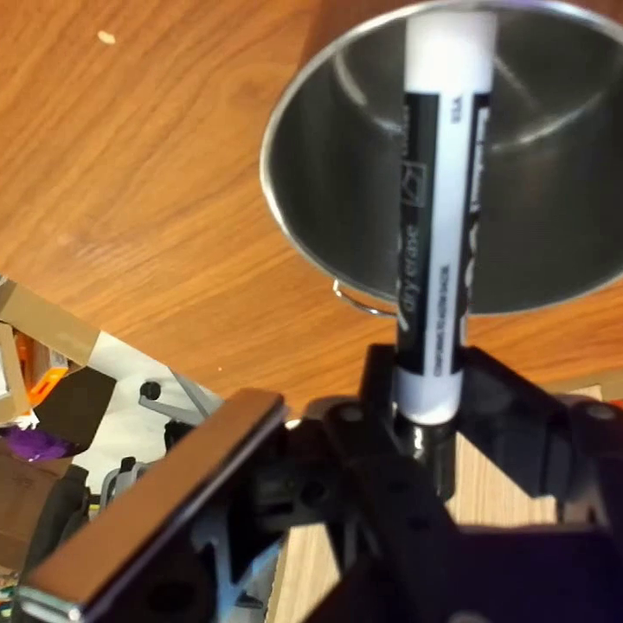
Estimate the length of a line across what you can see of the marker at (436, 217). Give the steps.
True size ≈ 1.6 cm
Edge pixels: (401, 215), (476, 220)
Size in the image = √((476 − 401)² + (220 − 215)²) = 75 px
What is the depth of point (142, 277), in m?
0.332
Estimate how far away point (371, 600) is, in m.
0.083
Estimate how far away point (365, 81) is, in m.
0.199
